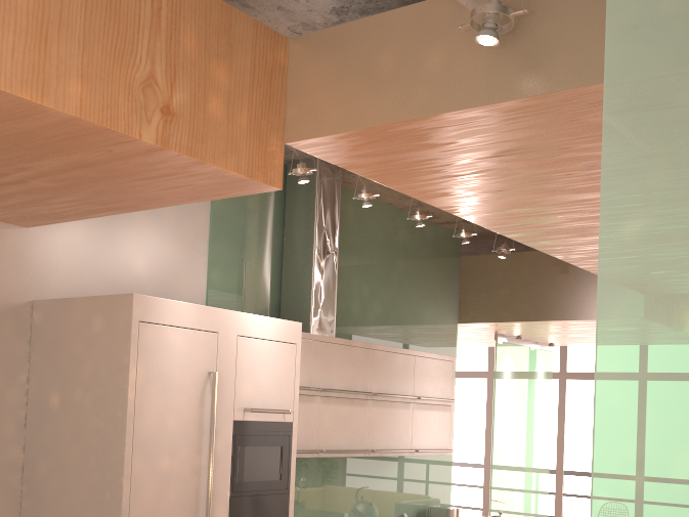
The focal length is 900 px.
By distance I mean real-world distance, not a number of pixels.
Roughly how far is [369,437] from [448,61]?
130 inches

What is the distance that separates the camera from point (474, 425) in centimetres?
1230

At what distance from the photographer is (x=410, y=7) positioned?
127 inches

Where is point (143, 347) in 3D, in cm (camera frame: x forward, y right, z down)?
(392, -88, 39)

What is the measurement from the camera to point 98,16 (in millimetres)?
2776

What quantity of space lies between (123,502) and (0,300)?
1150 millimetres

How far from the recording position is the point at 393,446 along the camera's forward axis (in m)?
6.09

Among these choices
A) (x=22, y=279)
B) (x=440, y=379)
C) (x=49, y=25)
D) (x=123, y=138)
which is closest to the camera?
(x=49, y=25)

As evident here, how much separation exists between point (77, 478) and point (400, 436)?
2.76 metres

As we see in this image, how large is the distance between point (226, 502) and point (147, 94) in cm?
216

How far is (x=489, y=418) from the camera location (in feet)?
39.9

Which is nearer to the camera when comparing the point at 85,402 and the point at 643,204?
the point at 643,204

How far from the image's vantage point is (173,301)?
4.09 metres

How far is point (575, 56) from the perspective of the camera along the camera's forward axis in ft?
9.28

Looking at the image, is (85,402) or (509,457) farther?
(509,457)

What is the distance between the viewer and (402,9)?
3237 millimetres

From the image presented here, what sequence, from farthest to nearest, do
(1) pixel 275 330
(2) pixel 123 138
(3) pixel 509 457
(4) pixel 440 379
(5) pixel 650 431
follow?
(3) pixel 509 457 → (4) pixel 440 379 → (1) pixel 275 330 → (2) pixel 123 138 → (5) pixel 650 431

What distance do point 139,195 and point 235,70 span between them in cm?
67

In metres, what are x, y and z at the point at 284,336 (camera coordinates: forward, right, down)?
(4.71, -0.32, 0.41)

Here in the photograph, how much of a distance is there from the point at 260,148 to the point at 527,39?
1.00 metres

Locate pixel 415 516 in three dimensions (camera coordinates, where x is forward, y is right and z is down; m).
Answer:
(6.99, 0.56, 2.03)

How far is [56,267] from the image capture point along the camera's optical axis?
445 centimetres

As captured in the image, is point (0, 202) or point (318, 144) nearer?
point (318, 144)
